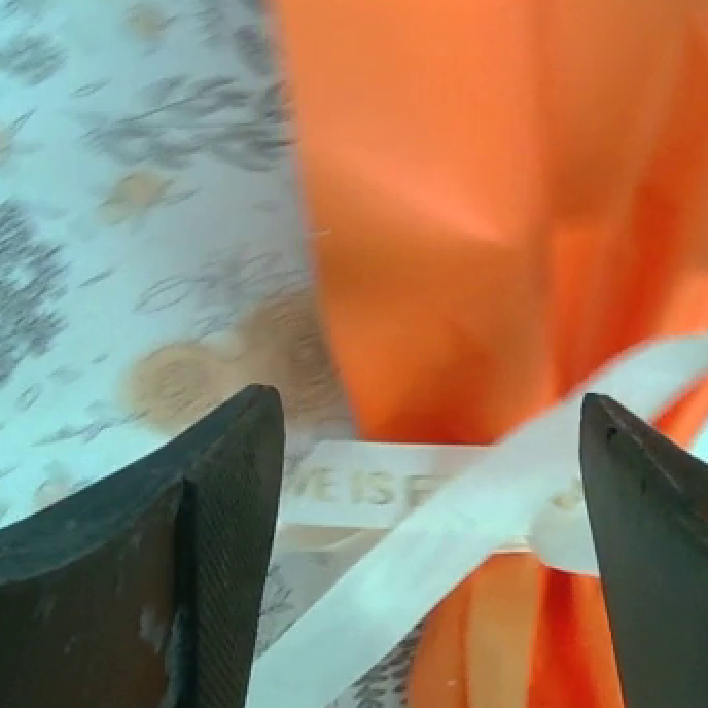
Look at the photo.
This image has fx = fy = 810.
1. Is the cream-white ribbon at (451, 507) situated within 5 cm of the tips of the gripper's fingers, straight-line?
no
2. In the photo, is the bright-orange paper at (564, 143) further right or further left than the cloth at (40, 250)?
right
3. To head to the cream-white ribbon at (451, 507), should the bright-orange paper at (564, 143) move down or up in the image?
down
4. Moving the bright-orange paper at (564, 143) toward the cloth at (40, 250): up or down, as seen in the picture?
down
